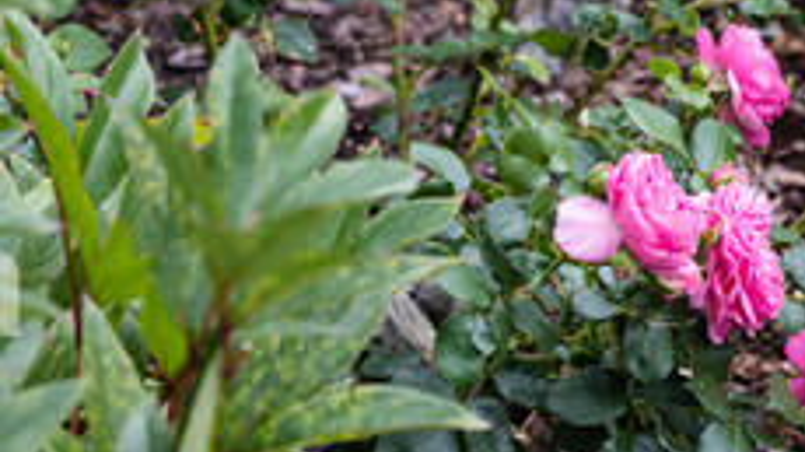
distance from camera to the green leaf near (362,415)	1.2 metres
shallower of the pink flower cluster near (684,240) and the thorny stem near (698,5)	the pink flower cluster
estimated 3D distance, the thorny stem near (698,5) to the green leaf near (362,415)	0.4 metres
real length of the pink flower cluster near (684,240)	0.1 metres
